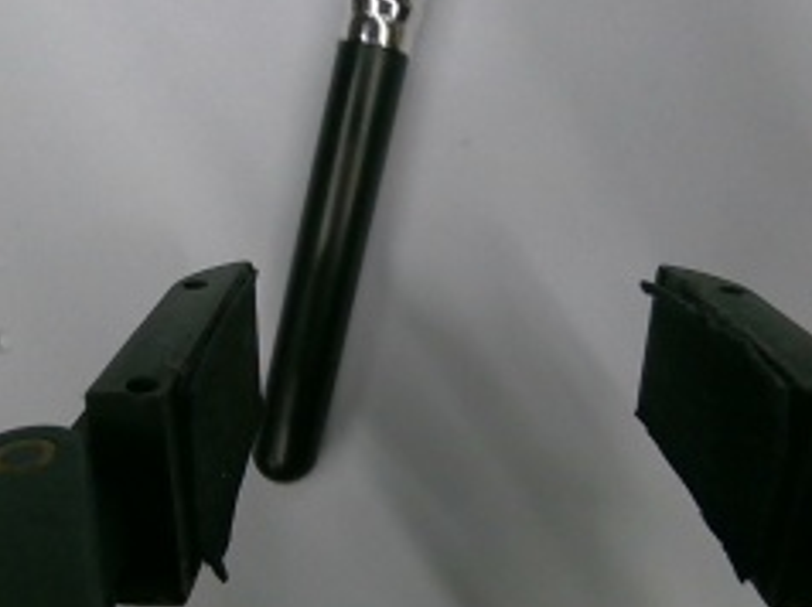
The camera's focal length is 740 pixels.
length the glossy black brush handle at (370, 66) please Maybe 7 centimeters.
What gripper opening do I need for the glossy black brush handle at (370, 66)? About 1 centimeter.
